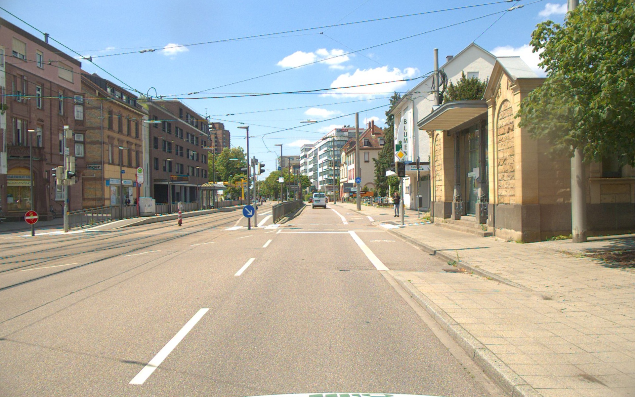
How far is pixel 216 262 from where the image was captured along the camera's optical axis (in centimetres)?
1293

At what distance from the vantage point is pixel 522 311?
22.6 feet

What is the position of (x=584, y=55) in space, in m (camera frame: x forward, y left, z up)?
(10.75, -5.28, 2.67)

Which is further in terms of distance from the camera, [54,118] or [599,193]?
[54,118]

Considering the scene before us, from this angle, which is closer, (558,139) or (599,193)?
(558,139)

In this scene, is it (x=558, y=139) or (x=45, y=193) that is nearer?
(x=558, y=139)

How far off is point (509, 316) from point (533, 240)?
31.3 ft

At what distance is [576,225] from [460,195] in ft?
27.7

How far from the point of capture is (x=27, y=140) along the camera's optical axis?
4320 cm

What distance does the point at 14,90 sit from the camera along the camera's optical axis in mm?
41504

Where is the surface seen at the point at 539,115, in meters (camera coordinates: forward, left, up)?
(10.59, -4.30, 1.51)

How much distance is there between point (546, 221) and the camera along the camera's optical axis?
15285mm

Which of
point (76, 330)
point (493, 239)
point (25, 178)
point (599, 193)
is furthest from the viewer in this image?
point (25, 178)

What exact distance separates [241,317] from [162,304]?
5.19ft

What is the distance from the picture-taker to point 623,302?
717 cm

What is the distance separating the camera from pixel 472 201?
74.8 ft

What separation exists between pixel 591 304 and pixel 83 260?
40.1 feet

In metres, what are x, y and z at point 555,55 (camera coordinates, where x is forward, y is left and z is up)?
(9.95, -4.34, 2.48)

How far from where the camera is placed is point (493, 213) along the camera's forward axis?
17.7 meters

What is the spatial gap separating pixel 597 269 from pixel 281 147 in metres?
27.6

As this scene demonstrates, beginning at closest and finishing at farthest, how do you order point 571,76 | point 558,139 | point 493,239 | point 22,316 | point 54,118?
1. point 22,316
2. point 558,139
3. point 571,76
4. point 493,239
5. point 54,118

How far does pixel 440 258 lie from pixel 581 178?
14.2ft

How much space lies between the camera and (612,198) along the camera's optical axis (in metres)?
15.3
